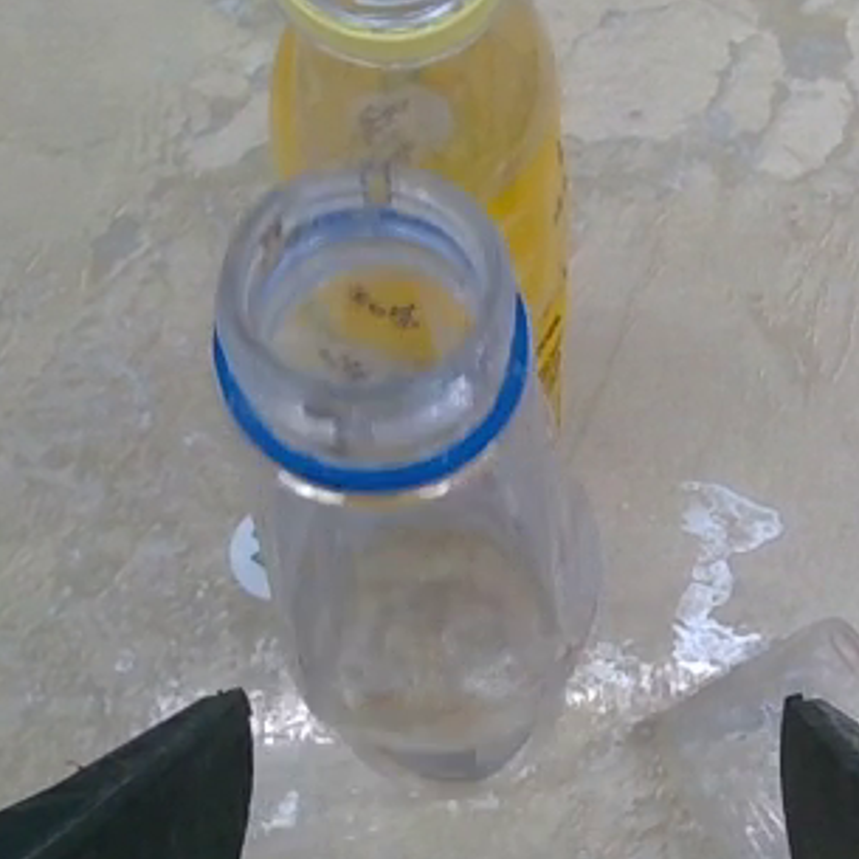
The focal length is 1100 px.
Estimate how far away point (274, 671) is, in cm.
31.7
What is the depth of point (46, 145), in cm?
34.4
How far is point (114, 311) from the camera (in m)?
0.34
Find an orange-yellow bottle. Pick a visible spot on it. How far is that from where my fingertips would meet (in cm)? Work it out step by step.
Where the fingertips would meet: pixel (512, 720), depth ≈ 14.8 cm
Orange-yellow bottle: pixel (415, 57), depth ≈ 13.6 cm
Forward = object depth - fingertip depth = 13.6 - 14.8 = -1.2 cm
Right of the fingertips ≈ -1.1 cm
Down from the fingertips ≈ -8.4 cm
Straight-line distance = √(forward² + right² + down²) = √((-1.2)² + (-1.1)² + (-8.4)²) = 8.6 cm
